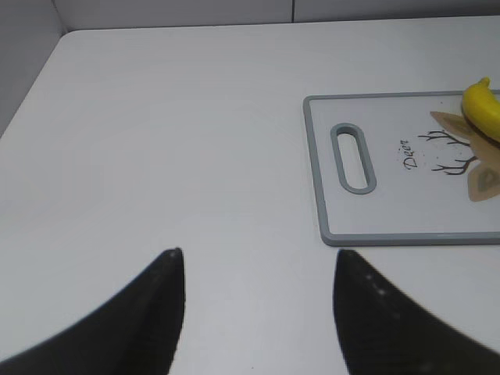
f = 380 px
Is the banana to the gripper's left or to its right? Tell me briefly.

The banana? right.

In the approach direction, what's the distance between the fingertips and the banana? Answer in a sentence.

The banana is 14 inches ahead.

